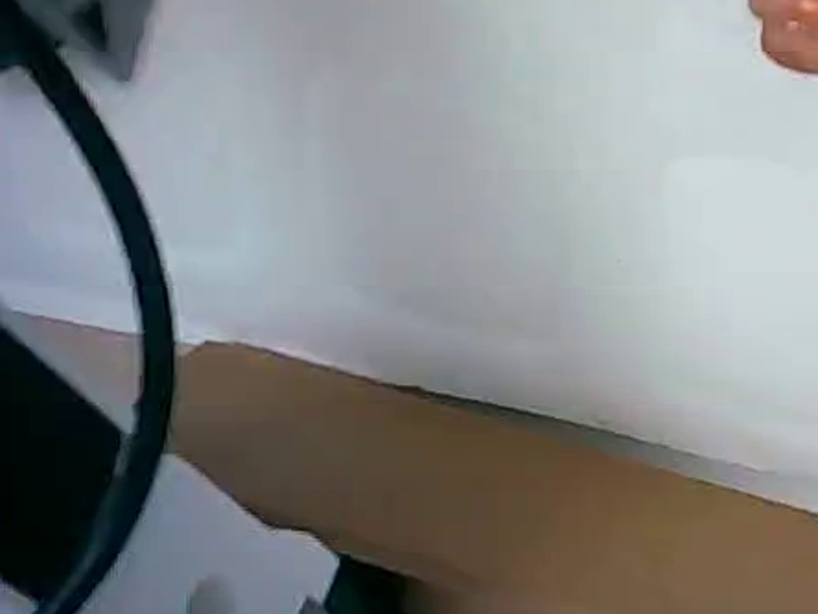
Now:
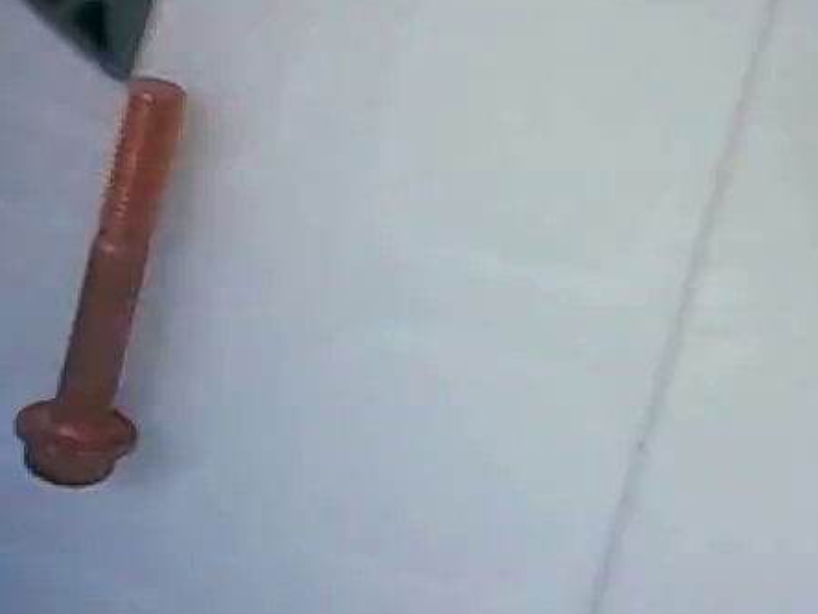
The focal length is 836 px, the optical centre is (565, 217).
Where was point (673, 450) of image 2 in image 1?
out of view
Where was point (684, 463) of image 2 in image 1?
out of view
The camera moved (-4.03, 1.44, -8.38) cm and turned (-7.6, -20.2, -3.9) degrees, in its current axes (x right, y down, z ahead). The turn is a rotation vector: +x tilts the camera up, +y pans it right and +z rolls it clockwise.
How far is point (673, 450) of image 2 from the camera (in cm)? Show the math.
In image 1: out of view, so can't triangulate
Depth ≈ 29.3 cm
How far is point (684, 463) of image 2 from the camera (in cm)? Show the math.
In image 1: out of view, so can't triangulate
Depth ≈ 29.2 cm
